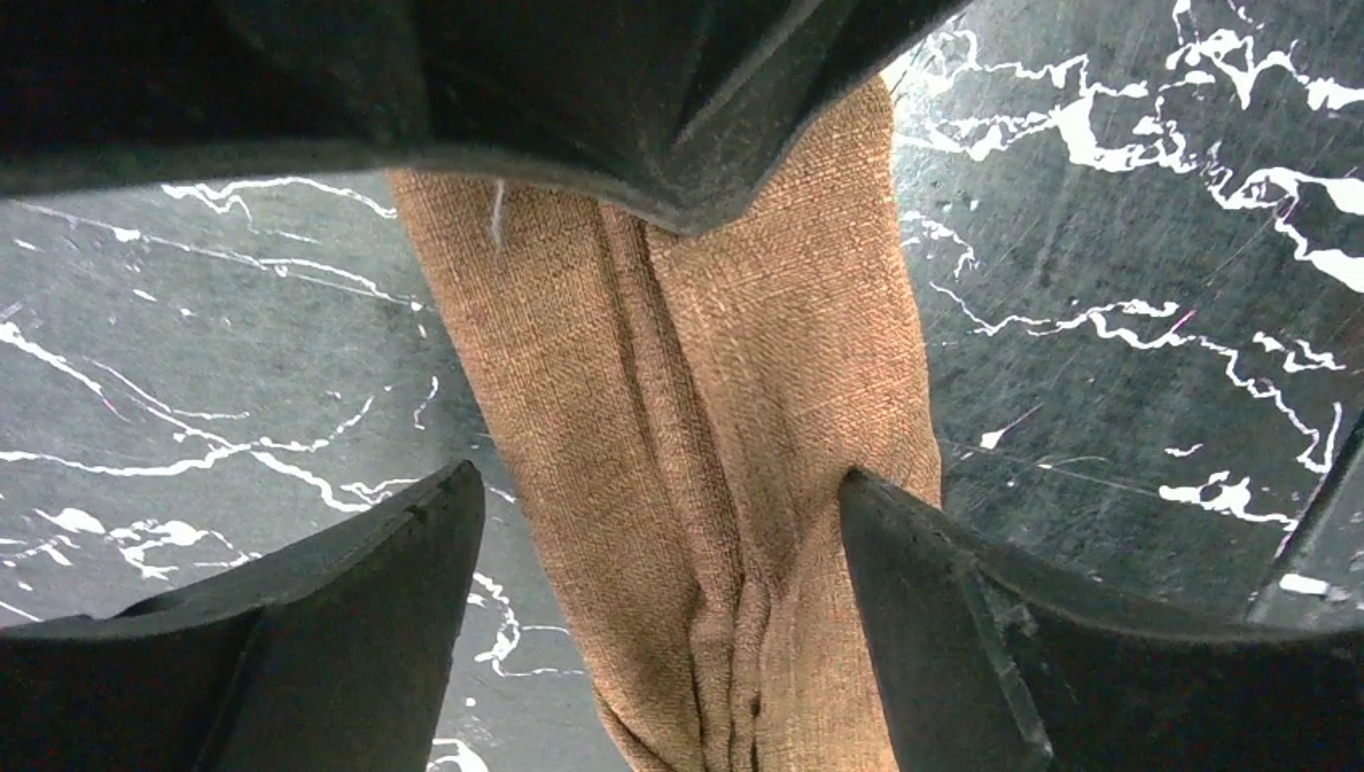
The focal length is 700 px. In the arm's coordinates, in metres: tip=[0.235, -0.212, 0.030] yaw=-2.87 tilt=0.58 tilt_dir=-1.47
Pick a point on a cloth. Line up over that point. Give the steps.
Cloth: pixel (698, 369)
Going straight down, the gripper lands at: (657, 471)
Offset right in the image ≈ 0.009 m
Offset up in the image ≈ 0.024 m
Image right, in the arm's axes = (cos(yaw), sin(yaw)) = (cos(-2.87), sin(-2.87)) = (-0.963, -0.268)
Image up, in the arm's axes = (-sin(yaw), cos(yaw)) = (0.268, -0.963)
Move = offset right · image right + offset up · image up = 0.009 · (-0.963, -0.268) + 0.024 · (0.268, -0.963) = (-0.002, -0.026) m
Target = tip + move = (0.235, -0.212) + (-0.002, -0.026) = (0.233, -0.238) m
Distance to move = √((-0.002)² + (-0.026)²) = 0.026 m
Lined up before moving (within 0.02 m)? 0.026 ≥ 0.02, so no
